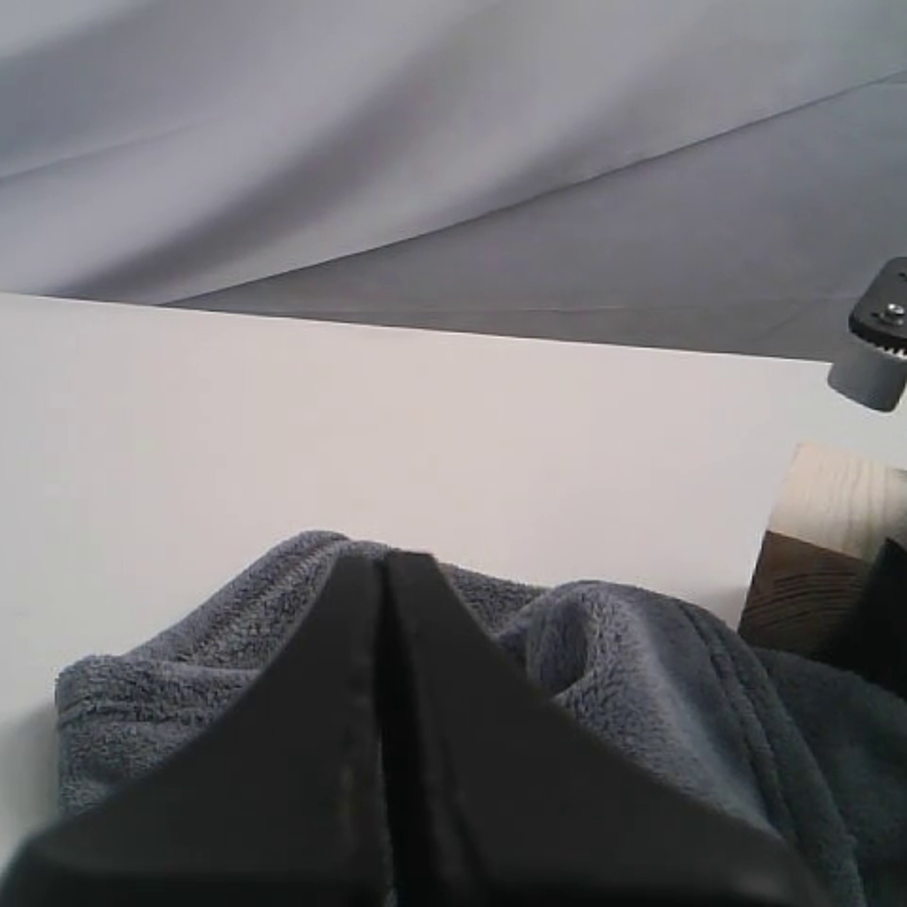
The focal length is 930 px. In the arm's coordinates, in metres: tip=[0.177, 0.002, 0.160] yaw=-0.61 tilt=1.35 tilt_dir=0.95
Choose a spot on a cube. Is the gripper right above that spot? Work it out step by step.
Cube: at (832, 548)
Where the gripper would land: below the image
Gap right in the image ≈ 0.163 m
Gap up in the image ≈ 0.163 m
Image right, in the arm's axes = (cos(yaw), sin(yaw)) = (cos(-0.61), sin(-0.61)) = (0.820, -0.573)
Image up, in the arm's axes = (-sin(yaw), cos(yaw)) = (0.573, 0.820)
Move = gap right × image right + gap up × image up = 0.163 × (0.820, -0.573) + 0.163 × (0.573, 0.820) = (0.227, 0.040) m
Target = tip + move = (0.177, 0.002) + (0.227, 0.040) = (0.404, 0.042) m
Distance to move = √(0.227² + 0.040²) = 0.230 m
Lined up (within 0.02 m)? 0.230 ≥ 0.02, so no
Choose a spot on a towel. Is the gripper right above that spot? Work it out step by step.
Towel: at (624, 681)
Where the gripper would land: below the image
Gap right in the image ≈ 0.080 m
Gap up in the image ≈ 0.106 m
Image right, in the arm's axes = (cos(yaw), sin(yaw)) = (cos(-0.61), sin(-0.61)) = (0.820, -0.573)
Image up, in the arm's axes = (-sin(yaw), cos(yaw)) = (0.573, 0.820)
Move = gap right × image right + gap up × image up = 0.080 × (0.820, -0.573) + 0.106 × (0.573, 0.820) = (0.126, 0.041) m
Target = tip + move = (0.177, 0.002) + (0.126, 0.041) = (0.303, 0.043) m
Distance to move = √(0.126² + 0.041²) = 0.133 m
Lined up (within 0.02 m)? 0.133 ≥ 0.02, so no
